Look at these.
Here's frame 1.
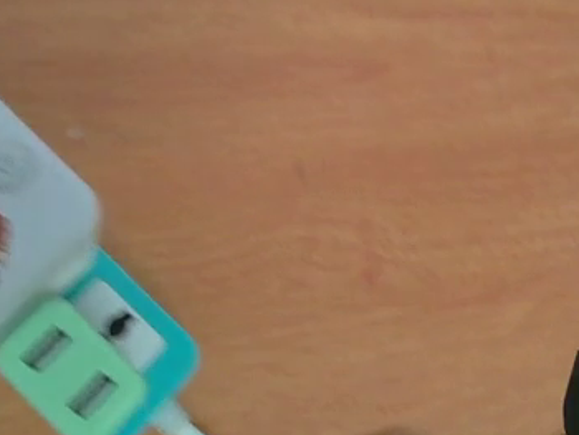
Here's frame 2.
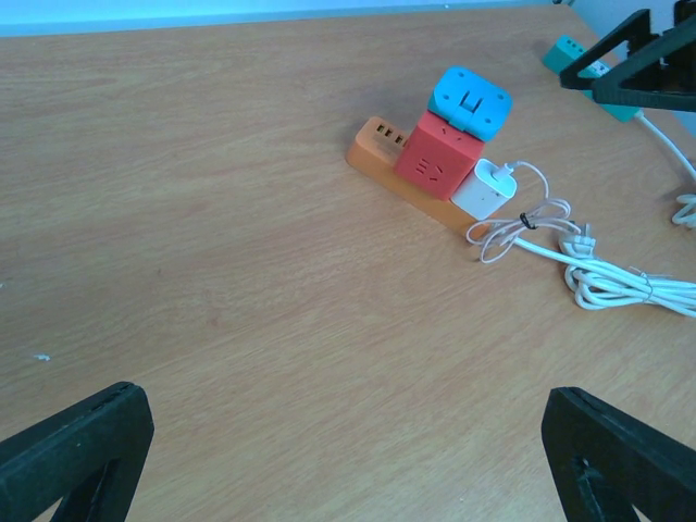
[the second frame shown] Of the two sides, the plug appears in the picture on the right.
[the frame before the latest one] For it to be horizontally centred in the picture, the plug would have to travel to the right.
